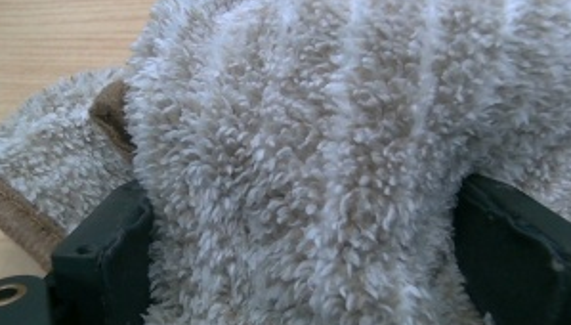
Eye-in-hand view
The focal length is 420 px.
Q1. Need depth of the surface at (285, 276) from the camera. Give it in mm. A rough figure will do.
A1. approx. 70 mm

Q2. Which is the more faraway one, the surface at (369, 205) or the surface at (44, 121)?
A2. the surface at (44, 121)

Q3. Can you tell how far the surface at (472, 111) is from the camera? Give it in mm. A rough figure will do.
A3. approx. 77 mm

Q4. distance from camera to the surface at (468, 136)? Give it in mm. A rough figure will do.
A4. approx. 80 mm

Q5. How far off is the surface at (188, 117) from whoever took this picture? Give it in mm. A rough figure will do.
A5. approx. 79 mm

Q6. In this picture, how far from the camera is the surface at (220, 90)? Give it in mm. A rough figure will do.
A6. approx. 79 mm

